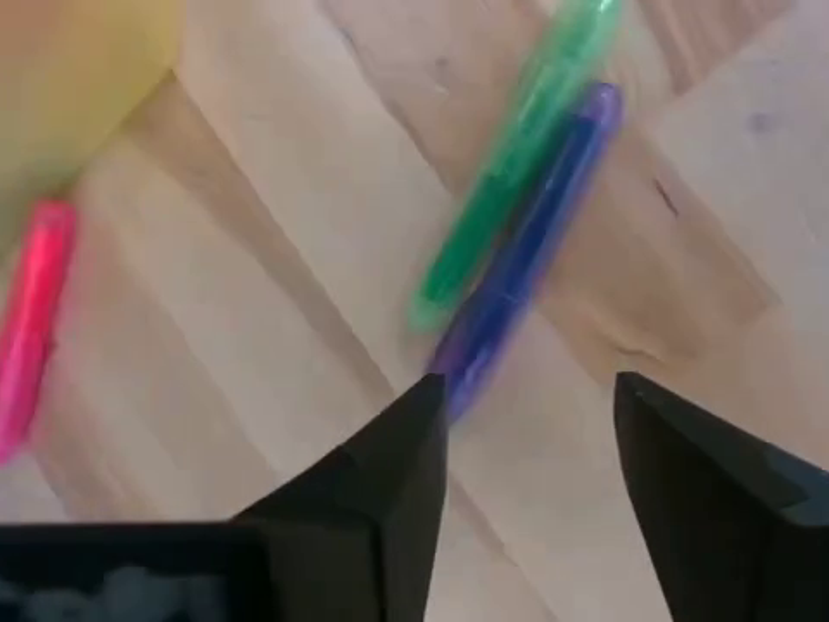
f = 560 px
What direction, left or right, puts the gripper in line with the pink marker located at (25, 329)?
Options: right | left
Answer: left
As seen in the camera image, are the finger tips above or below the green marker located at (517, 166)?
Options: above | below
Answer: below
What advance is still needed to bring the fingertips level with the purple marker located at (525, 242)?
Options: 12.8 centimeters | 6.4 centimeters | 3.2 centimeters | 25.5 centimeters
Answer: 3.2 centimeters
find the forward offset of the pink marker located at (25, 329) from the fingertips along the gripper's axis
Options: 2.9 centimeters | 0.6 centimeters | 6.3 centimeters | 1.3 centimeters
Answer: 6.3 centimeters
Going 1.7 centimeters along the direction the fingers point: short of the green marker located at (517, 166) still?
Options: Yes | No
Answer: Yes
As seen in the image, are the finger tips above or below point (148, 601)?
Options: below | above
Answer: above
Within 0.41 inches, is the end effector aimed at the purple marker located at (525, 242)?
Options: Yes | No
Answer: No
